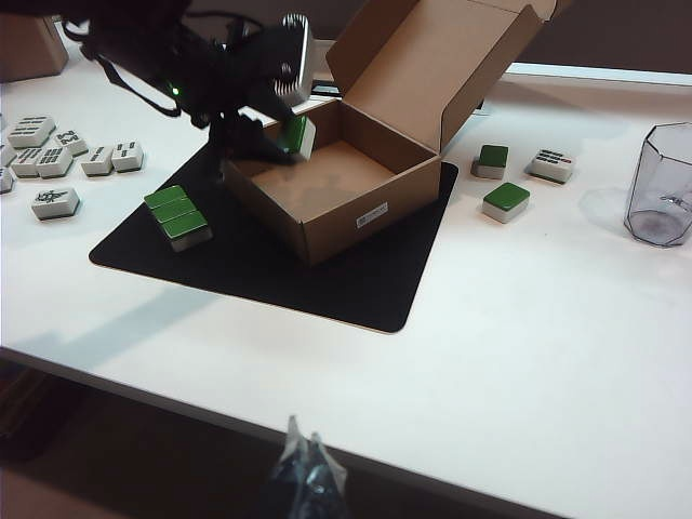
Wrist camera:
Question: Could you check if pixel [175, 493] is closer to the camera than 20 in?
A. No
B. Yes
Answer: A. No

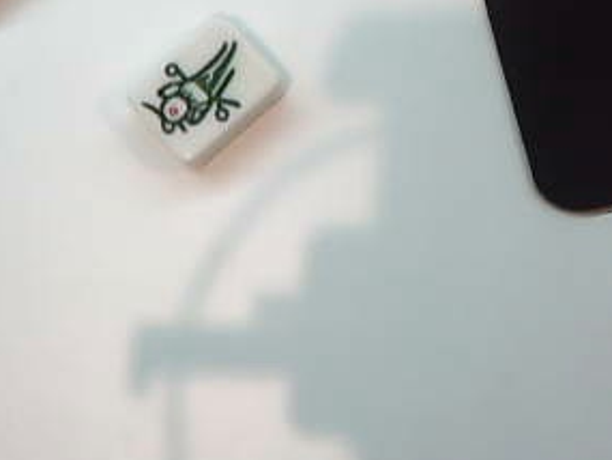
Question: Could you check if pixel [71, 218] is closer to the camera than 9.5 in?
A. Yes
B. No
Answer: B. No

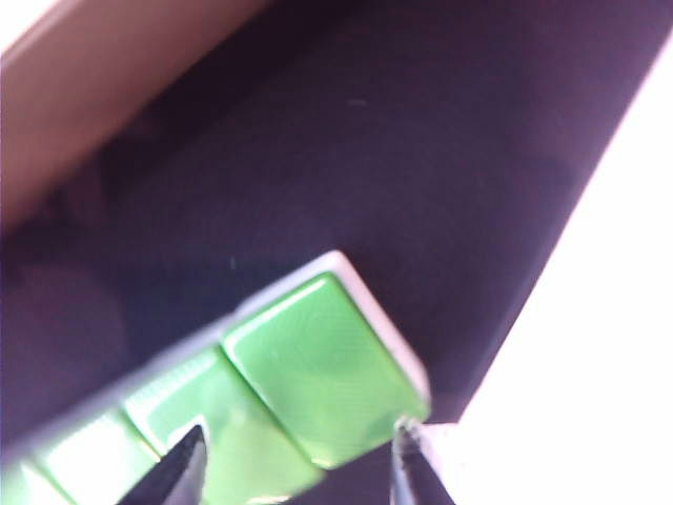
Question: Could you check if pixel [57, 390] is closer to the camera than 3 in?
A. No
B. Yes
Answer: A. No

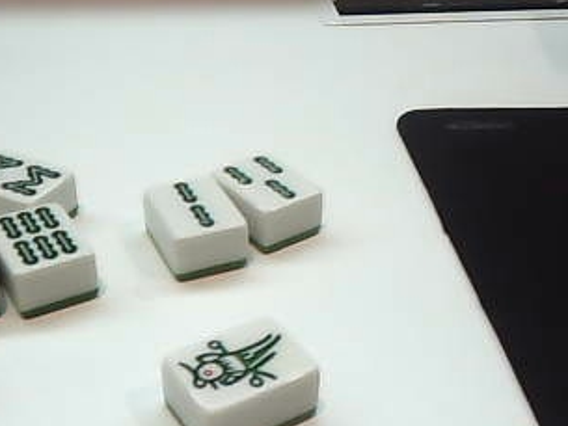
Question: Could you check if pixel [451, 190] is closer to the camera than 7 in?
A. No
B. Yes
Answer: A. No

